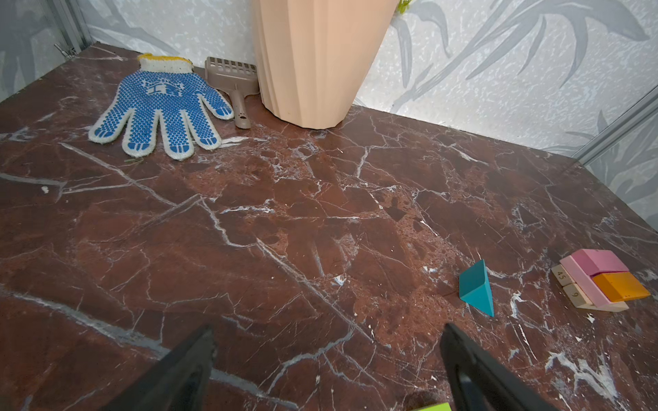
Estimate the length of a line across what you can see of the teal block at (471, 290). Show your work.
Physical span ≈ 3.1 cm
Endpoints: (459, 293), (490, 287)
Span in the image = √((490 - 459)² + (293 - 287)²) = 32 px
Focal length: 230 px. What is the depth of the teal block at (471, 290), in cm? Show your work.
Depth = focal length × physical span / span in the image = 230 × 3.1 / 32 = 22.3 cm
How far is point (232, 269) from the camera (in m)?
0.21
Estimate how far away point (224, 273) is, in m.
0.21
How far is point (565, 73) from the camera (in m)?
0.52
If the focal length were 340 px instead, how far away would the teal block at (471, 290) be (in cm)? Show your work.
Depth = focal length × physical span / span in the image = 340 × 3.1 / 32 = 32.9 cm
